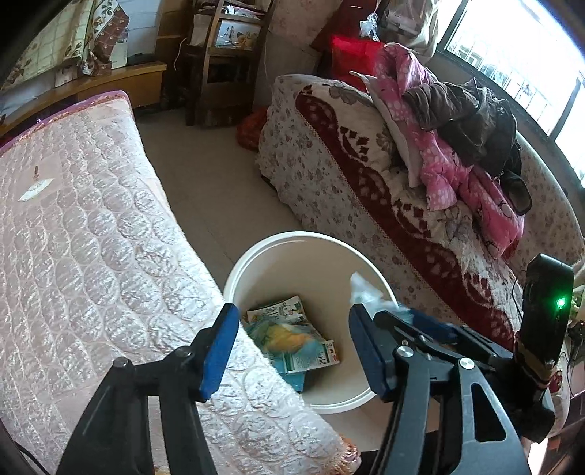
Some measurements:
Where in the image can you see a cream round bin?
<278, 252>
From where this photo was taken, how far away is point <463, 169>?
47.7 cm.
